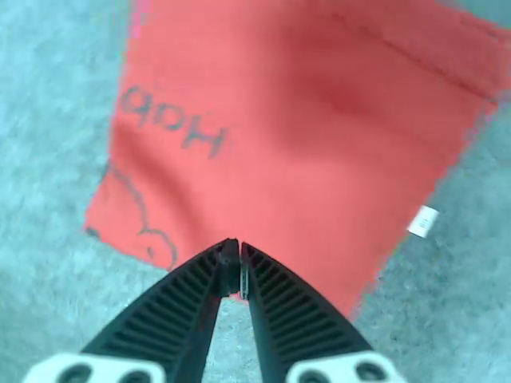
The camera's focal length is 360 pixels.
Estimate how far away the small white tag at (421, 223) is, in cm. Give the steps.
Physical size: about 1.7 cm
Endpoints: (415, 234), (431, 207)
Apparent size = sqrt((431 - 415)^2 + (234 - 207)^2) = 31 px
Depth = focal length * physical size / apparent size = 360 * 1.7 / 31 = 19.7 cm
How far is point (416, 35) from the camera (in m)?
0.162
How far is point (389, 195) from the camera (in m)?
0.190
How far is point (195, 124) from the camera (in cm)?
18.1
